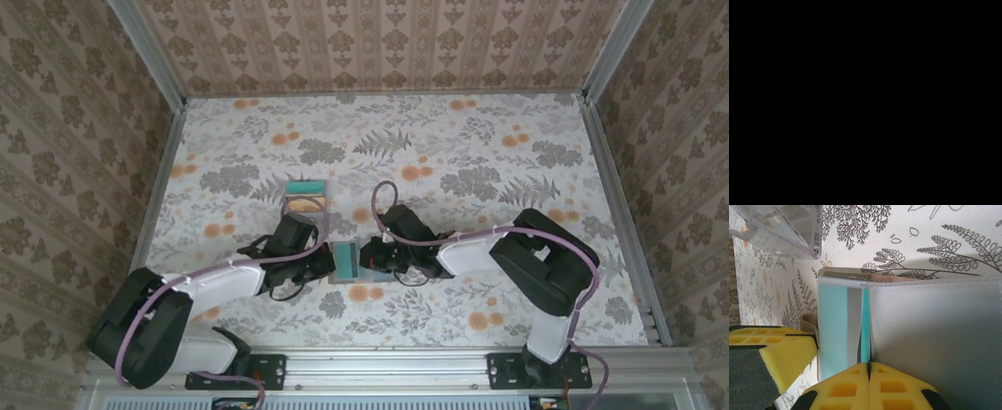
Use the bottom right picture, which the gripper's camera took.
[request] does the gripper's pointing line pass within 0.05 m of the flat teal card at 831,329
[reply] yep
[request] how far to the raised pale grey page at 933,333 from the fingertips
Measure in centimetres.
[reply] 4.3 cm
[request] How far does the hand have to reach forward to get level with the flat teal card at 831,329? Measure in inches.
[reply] 1.2 in
